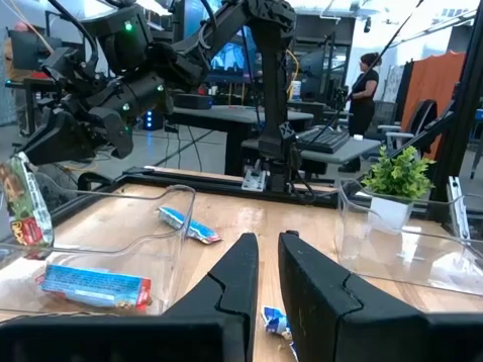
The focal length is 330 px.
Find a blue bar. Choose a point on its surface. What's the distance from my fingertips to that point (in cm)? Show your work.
Where the fingertips would meet: pixel (265, 242), depth ≈ 11.0 cm
Blue bar: pixel (96, 286), depth ≈ 36.0 cm
Forward = object depth - fingertip depth = 36.0 - 11.0 = 25.0 cm
Right of the fingertips ≈ -16.3 cm
Down from the fingertips ≈ 9.3 cm
Total distance = √(forward² + right² + down²) = √(25.0² + (-16.3)² + 9.3²) = 31.3 cm
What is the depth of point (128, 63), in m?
0.414
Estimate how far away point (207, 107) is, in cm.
134.8
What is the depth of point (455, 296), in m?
0.459
